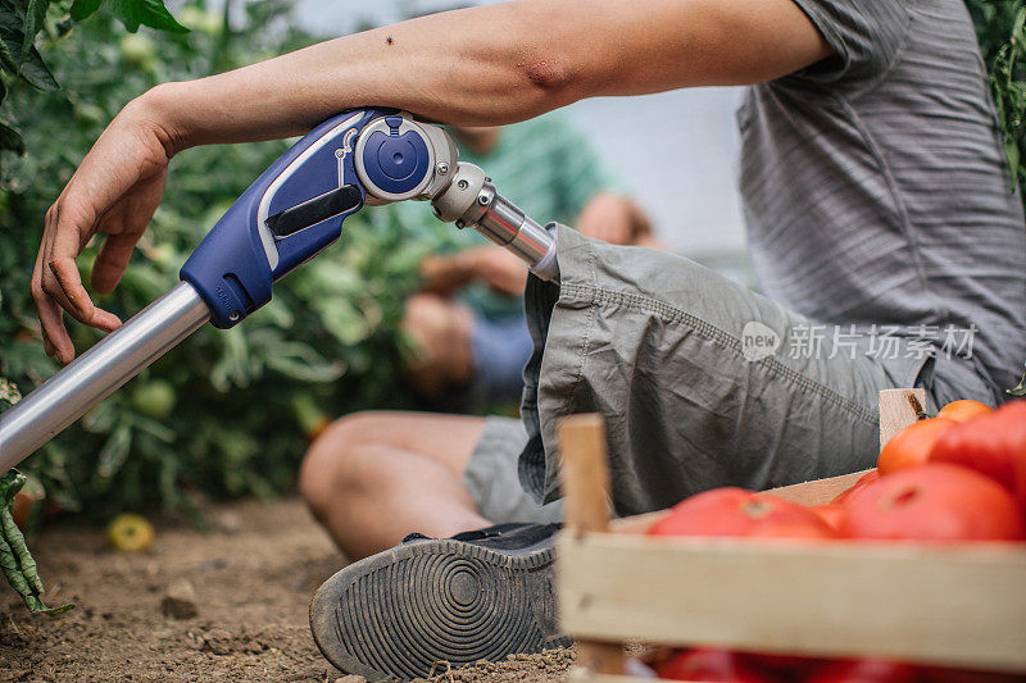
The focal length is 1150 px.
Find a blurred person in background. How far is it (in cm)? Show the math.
Position in the image: (495, 278)
Edge pixels: (431, 406), (575, 127)
Size in pixels = √((575 − 431)² + (406 − 127)²) = 314 px
Real size ≈ 54.8 cm
Depth = focal length × real size ÷ size in pixels = 1150 × 54.8 ÷ 314 = 200.7 cm
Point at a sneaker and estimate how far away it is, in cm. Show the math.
Position in the image: (441, 604)
Edge pixels: (313, 632), (552, 576)
Size in pixels = √((552 − 313)² + (632 − 576)²) = 245 px
Real size ≈ 18.1 cm
Depth = focal length × real size ÷ size in pixels = 1150 × 18.1 ÷ 245 = 85.0 cm
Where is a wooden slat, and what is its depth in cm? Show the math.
Position in the image: (588, 514)
Edge pixels: (580, 417), (603, 673)
Size in pixels = √((603 − 580)² + (673 − 417)²) = 257 px
Real size ≈ 13.6 cm
Depth = focal length × real size ÷ size in pixels = 1150 × 13.6 ÷ 257 = 60.9 cm
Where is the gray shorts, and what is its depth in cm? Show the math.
Position in the image: (706, 378)
Edge pixels: (532, 359), (990, 401)
Size in pixels = √((990 − 532)² + (401 − 359)²) = 460 px
Real size ≈ 37.0 cm
Depth = focal length × real size ÷ size in pixels = 1150 × 37.0 ÷ 460 = 92.5 cm
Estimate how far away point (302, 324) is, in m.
1.840
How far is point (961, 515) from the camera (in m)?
0.597
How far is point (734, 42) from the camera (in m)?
0.890
